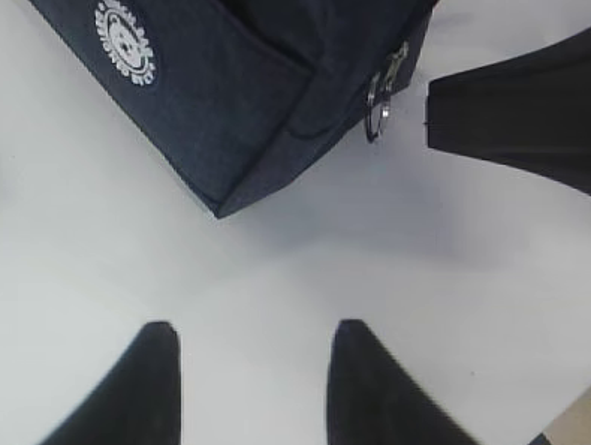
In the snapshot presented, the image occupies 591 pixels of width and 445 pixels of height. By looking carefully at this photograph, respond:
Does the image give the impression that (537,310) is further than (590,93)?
Yes

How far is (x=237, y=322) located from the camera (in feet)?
1.044

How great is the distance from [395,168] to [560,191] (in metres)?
0.083

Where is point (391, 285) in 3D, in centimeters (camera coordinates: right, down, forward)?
(4.3, 2.8, 33.8)

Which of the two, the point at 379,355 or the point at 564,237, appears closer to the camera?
the point at 379,355

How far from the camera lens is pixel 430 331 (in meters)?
0.337

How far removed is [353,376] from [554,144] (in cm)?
14.3

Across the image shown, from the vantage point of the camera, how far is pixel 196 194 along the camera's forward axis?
299 mm

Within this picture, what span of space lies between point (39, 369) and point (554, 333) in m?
0.228

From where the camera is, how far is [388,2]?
187 millimetres

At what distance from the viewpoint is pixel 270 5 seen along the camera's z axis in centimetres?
19.3

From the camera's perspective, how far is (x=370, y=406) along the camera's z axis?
0.300ft

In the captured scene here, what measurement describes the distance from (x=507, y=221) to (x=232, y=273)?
0.135 metres

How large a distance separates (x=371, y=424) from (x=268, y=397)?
23.0 cm

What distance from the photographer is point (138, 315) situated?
31.0 centimetres

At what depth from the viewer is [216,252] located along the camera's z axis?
1.061ft

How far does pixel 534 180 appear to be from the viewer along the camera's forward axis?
368 mm

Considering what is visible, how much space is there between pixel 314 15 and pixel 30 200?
0.583ft

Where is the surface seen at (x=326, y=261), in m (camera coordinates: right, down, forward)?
(0.014, 0.017, 0.334)

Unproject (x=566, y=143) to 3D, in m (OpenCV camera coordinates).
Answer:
(0.077, -0.023, 0.216)

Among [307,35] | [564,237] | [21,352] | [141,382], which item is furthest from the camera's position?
[564,237]

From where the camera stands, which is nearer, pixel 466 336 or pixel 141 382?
pixel 141 382

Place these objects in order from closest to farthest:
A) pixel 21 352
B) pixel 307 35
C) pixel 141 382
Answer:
pixel 141 382 < pixel 307 35 < pixel 21 352
